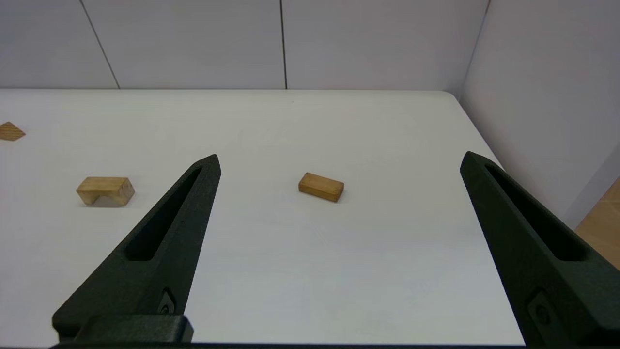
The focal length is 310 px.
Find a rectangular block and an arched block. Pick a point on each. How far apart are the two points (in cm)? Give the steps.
Rectangular block: pixel (321, 186), depth ≈ 43.8 cm
Arched block: pixel (105, 190), depth ≈ 41.5 cm
Difference across the image ≈ 29.0 cm
Depth difference = 43.8 - 41.5 = 2.3 cm
Total distance = √(difference across the image² + depth difference²) = √(29.0² + 2.3²) = 29.1 cm
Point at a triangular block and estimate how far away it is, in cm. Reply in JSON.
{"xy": [10, 131], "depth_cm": 58.2}
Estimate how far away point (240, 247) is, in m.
0.377
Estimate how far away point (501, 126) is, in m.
0.554
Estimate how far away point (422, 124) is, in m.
0.593
